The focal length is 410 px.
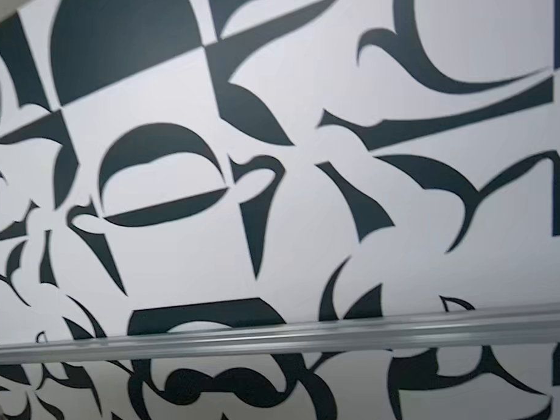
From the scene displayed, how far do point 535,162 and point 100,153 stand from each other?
1.669 feet

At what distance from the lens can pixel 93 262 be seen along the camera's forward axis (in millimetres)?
643

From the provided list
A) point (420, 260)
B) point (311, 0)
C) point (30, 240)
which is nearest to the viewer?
point (311, 0)

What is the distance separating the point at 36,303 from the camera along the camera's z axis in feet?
2.28

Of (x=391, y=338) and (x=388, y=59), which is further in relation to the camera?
(x=391, y=338)

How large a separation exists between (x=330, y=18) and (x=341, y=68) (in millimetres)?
48

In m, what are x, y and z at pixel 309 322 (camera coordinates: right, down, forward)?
(0.038, 0.152, 0.603)

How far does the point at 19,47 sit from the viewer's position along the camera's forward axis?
0.54 metres

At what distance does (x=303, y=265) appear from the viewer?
0.58 meters

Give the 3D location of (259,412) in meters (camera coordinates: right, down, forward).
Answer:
(-0.033, 0.322, 0.682)

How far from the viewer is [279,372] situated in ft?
2.13

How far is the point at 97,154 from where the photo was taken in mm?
577

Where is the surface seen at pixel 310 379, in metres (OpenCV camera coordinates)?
(0.044, 0.245, 0.643)

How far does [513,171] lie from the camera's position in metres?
0.51

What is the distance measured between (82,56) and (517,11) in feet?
1.54

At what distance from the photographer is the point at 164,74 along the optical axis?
1.733 feet

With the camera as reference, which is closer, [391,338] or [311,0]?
[311,0]

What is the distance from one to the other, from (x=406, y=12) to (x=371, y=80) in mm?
60

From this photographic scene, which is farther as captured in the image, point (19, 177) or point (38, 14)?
point (19, 177)

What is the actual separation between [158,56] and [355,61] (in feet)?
0.75

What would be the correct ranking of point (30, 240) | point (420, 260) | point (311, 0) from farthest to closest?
point (30, 240) → point (420, 260) → point (311, 0)

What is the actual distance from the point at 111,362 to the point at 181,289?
24.3 cm

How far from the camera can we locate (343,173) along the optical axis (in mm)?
536
